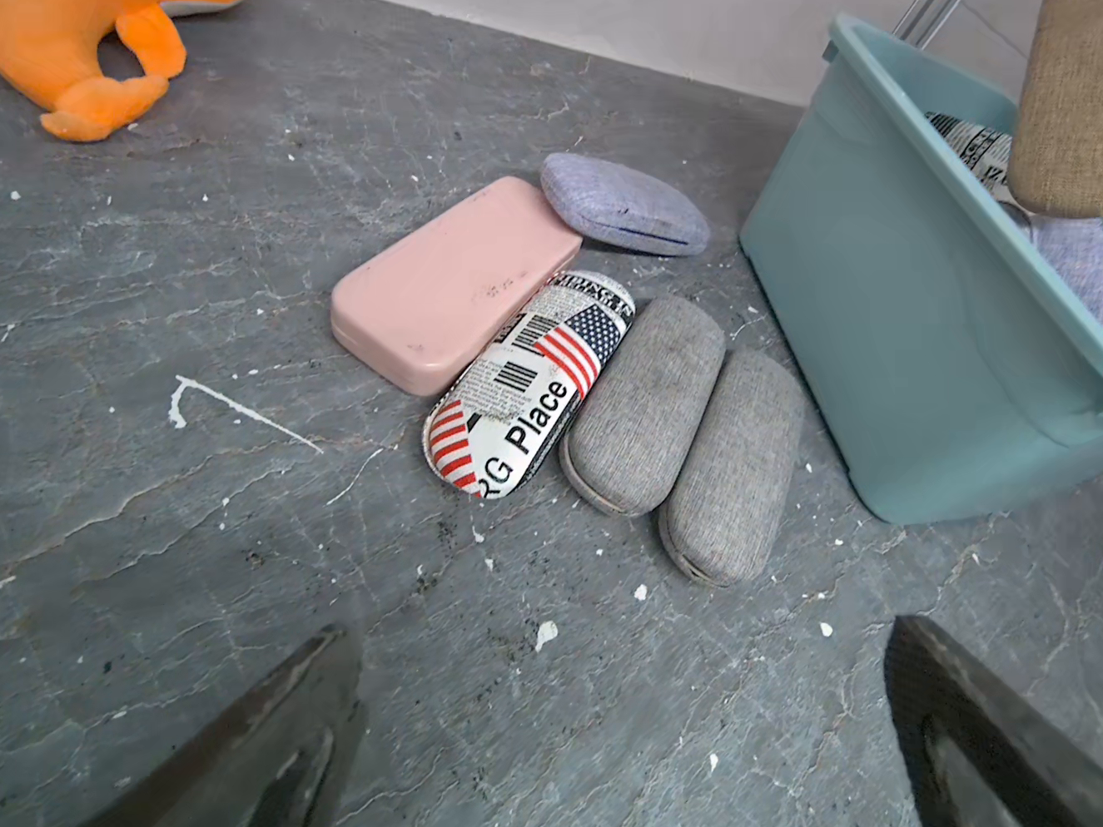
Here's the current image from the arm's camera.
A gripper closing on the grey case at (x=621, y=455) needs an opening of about 6.0 centimetres.
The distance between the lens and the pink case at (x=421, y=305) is 28.9 centimetres.
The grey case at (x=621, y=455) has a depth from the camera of 28.0 centimetres.
